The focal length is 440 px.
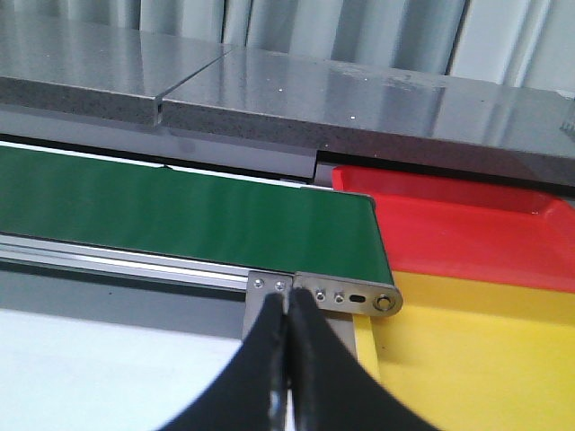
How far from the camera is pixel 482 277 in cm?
41.3

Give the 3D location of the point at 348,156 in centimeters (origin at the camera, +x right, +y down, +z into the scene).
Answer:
(9.0, -6.9, 62.5)

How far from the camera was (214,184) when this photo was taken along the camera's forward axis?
440mm

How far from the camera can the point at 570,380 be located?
0.352 metres

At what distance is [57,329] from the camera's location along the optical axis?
1.112 feet

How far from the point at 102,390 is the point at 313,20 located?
106.4 cm

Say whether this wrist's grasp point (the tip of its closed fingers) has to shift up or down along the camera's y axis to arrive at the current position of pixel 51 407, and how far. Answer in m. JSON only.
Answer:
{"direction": "down", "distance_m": 0.096}

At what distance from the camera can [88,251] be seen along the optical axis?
323mm

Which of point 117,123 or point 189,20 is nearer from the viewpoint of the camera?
point 117,123

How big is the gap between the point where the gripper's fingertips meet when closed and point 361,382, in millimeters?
45

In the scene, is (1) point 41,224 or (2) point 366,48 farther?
(2) point 366,48

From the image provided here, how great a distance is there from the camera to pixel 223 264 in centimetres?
32.3

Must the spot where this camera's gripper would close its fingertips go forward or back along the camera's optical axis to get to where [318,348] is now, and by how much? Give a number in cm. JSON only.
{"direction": "back", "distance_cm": 3.3}

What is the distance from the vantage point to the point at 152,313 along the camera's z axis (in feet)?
1.203

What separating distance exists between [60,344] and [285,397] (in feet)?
1.016

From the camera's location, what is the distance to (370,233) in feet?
1.281

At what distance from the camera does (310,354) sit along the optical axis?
82 millimetres

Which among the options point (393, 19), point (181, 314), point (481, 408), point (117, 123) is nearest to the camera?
point (481, 408)

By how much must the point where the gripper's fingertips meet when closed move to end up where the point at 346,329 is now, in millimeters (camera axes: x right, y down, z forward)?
(46, 65, 231)

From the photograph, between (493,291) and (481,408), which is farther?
(493,291)

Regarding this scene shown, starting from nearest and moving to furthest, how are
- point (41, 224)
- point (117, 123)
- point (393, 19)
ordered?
point (41, 224) → point (117, 123) → point (393, 19)

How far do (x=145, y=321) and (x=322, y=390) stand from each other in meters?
0.317

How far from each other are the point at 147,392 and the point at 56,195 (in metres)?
0.188

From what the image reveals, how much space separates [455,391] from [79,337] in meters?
0.283

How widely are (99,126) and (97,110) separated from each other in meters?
0.030

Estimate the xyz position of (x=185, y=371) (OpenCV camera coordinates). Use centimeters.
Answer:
(-7.1, 11.9, 32.0)

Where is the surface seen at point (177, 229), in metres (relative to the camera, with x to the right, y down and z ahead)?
(-0.086, 0.020, 0.357)
